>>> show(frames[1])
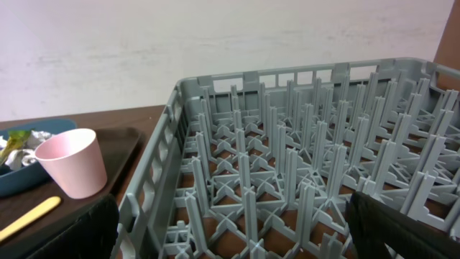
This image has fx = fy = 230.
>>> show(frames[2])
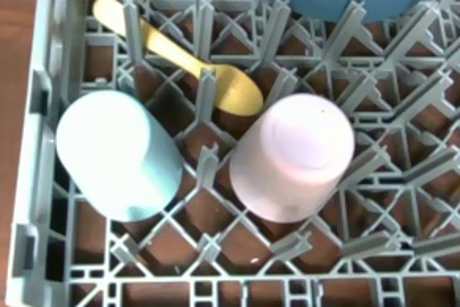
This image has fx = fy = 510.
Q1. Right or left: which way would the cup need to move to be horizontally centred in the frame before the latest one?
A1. right

